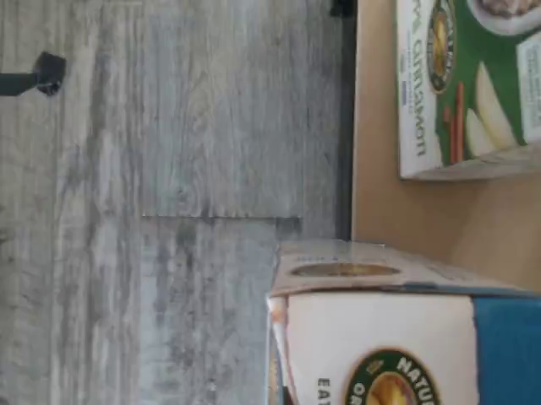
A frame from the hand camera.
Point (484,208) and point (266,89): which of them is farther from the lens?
Point (266,89).

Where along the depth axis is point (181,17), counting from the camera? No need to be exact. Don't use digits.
Four hundred twenty-three millimetres.

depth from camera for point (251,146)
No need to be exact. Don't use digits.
Four hundred twenty-one millimetres.

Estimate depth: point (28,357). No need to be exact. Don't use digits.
Four hundred nine millimetres.

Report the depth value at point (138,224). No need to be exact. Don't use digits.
Four hundred fifteen millimetres.

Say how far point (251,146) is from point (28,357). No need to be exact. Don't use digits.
Two hundred forty-six millimetres.

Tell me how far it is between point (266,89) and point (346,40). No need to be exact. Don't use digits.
Seventy-eight millimetres.

